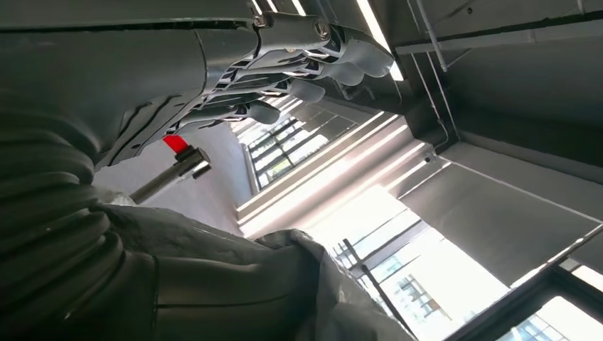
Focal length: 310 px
From where this photo was taken, how far away is the spot at (x=190, y=163)? Round it. Say it as you would aloud.
Answer:
Ninety-three centimetres.
Distance of the spot at (x=181, y=168) from the lens? Round it. Say it as you would aloud.
Answer:
Ninety-three centimetres.
Straight-line distance, the spot at (x=181, y=168) to the spot at (x=190, y=163)? Round it. Say it as you would aloud.
Answer:
Three centimetres.
